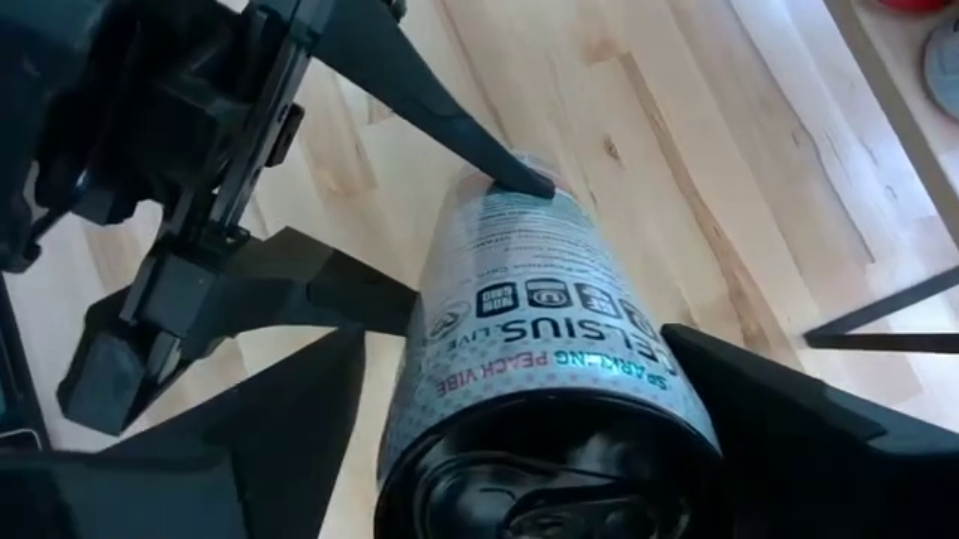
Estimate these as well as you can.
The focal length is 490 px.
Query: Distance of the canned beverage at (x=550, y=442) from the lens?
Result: Approx. 7.1 cm
